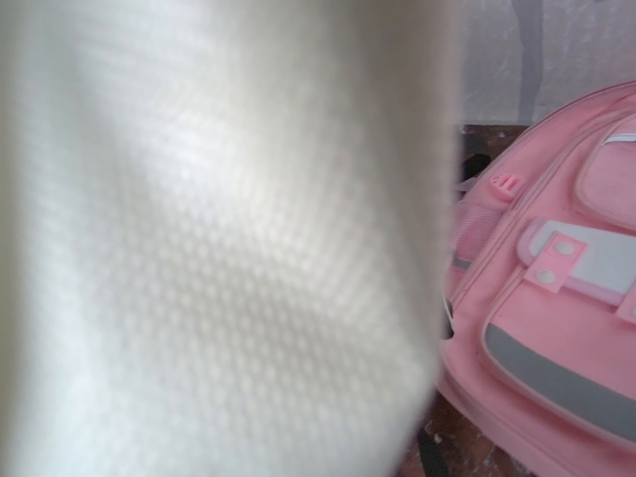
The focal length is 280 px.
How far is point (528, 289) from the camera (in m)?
0.25
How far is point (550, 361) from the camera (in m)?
0.21
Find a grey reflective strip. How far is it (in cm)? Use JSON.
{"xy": [624, 417], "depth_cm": 17.2}
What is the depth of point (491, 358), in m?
0.22
